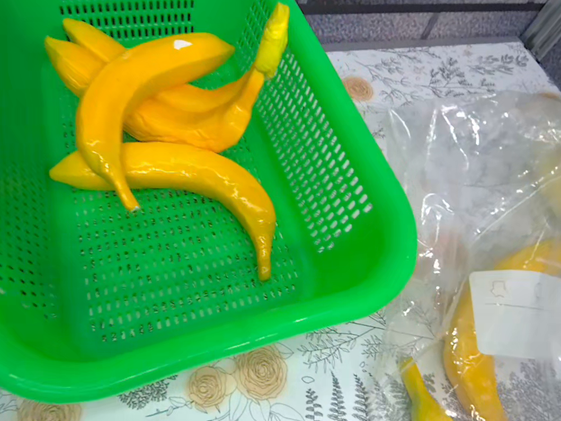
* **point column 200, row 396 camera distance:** 10.0 inches
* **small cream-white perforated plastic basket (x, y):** No small cream-white perforated plastic basket visible
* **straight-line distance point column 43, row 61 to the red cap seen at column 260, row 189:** Not in view
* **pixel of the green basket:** column 180, row 359
